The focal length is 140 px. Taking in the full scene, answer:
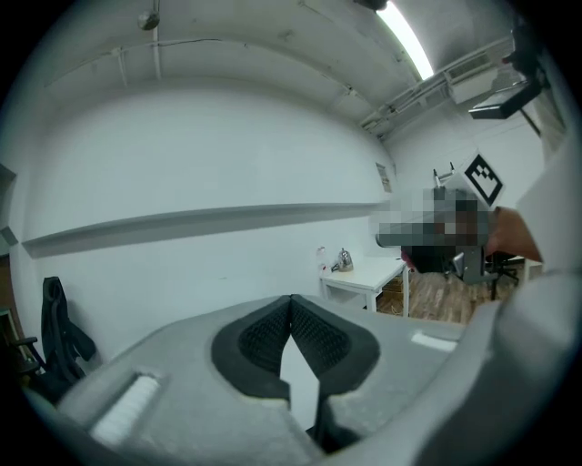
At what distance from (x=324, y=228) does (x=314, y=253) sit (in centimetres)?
26.7

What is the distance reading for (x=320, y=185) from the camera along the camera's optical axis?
117.1cm

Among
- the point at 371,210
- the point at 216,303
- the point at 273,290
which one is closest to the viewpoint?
the point at 216,303

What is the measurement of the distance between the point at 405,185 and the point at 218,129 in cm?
314.1

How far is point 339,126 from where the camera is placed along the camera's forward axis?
1.510m

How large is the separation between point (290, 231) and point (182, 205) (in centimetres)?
78.5

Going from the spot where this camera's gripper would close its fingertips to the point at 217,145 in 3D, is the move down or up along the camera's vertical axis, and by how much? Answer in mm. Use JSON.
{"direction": "up", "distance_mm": 640}

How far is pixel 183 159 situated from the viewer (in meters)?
0.657

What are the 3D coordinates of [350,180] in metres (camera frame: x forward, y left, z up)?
(1.420, -0.673, 0.571)

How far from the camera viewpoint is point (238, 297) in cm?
84.8

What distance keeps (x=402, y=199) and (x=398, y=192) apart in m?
0.198

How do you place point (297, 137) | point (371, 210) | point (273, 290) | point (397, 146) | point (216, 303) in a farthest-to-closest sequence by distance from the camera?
point (397, 146)
point (371, 210)
point (297, 137)
point (273, 290)
point (216, 303)

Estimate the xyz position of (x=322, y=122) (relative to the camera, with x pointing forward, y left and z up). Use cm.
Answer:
(133.8, -36.9, 128.3)

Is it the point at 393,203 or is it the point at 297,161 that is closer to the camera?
the point at 297,161

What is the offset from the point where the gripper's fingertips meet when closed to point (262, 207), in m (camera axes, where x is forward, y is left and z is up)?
(0.838, 0.211, 0.218)

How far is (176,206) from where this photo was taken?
62.7 centimetres

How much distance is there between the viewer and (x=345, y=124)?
159.5cm

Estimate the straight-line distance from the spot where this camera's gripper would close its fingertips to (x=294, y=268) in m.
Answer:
1.019

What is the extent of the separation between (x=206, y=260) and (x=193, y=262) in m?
0.087

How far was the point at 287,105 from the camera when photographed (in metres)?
1.123

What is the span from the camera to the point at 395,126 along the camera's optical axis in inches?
74.16

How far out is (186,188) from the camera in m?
0.664

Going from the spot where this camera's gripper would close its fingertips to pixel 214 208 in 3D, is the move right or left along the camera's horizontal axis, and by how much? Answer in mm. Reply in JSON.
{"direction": "left", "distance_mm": 466}

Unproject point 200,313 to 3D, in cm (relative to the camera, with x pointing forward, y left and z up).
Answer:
(70.1, 57.9, -52.9)

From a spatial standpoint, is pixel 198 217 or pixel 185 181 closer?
pixel 185 181

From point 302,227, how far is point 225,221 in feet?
2.036
